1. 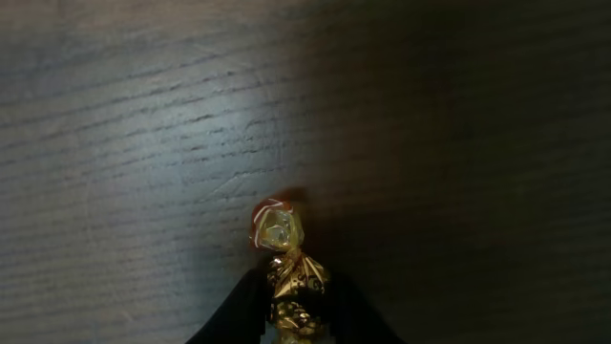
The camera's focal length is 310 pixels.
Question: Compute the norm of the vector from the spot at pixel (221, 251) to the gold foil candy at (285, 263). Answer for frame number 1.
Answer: The distance is about 0.022 m.

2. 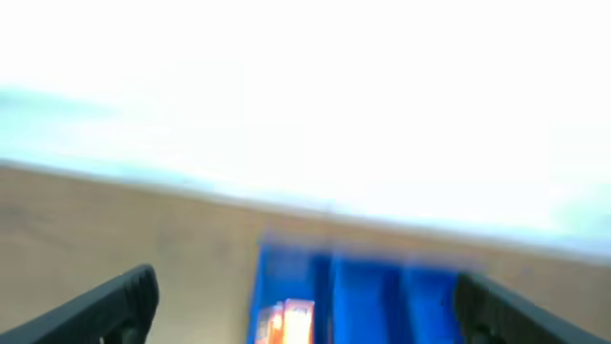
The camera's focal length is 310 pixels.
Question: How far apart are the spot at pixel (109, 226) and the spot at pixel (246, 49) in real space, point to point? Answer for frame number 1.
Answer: Just about 0.067 m.

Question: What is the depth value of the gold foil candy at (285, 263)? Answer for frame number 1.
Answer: Looks like 0.090 m.

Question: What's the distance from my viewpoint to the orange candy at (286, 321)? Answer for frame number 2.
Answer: Maybe 0.403 m.

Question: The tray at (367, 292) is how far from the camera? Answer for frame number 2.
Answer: Depth: 0.481 m.

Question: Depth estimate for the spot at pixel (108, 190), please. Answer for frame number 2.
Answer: Roughly 0.508 m from the viewpoint.

